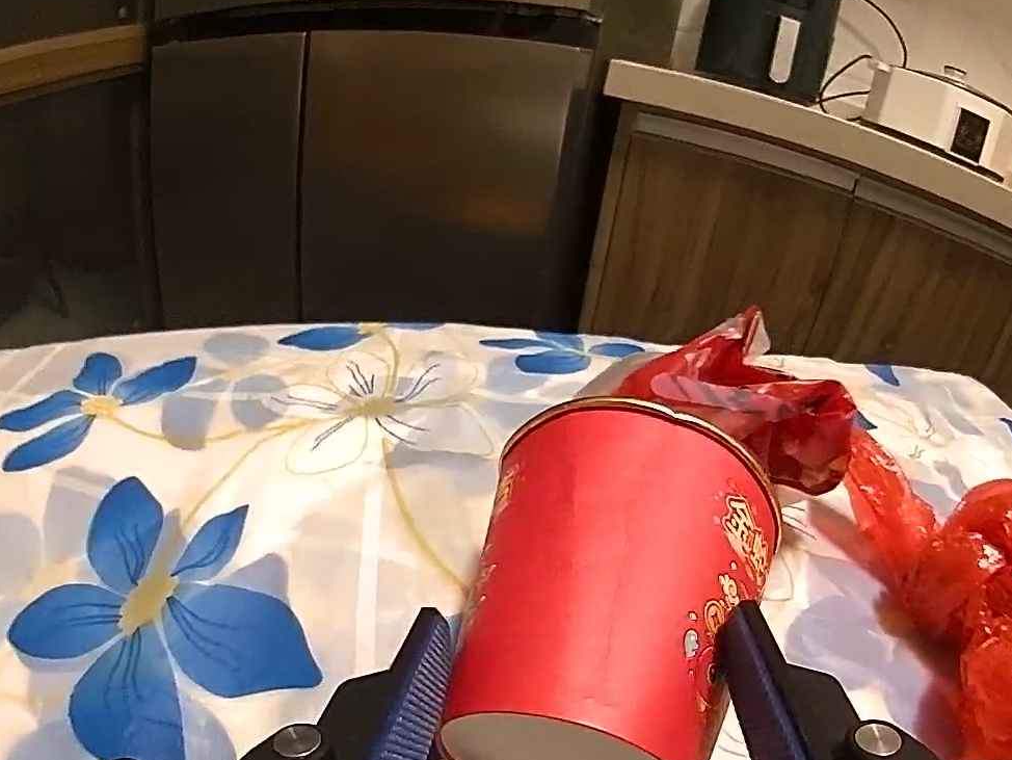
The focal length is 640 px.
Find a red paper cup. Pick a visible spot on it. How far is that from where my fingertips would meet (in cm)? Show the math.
Where the fingertips would meet: pixel (587, 629), depth ~ 13.1 cm
Red paper cup: pixel (633, 522), depth ~ 12.7 cm
Forward = object depth - fingertip depth = 12.7 - 13.1 = -0.4 cm
Right of the fingertips ~ 0.9 cm
Down from the fingertips ~ -2.3 cm
Total distance = sqrt(forward**2 + right**2 + down**2) = sqrt((-0.4)**2 + 0.9**2 + (-2.3)**2) = 2.5 cm
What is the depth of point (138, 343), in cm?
26.3
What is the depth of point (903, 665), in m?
0.187
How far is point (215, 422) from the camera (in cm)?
22.4
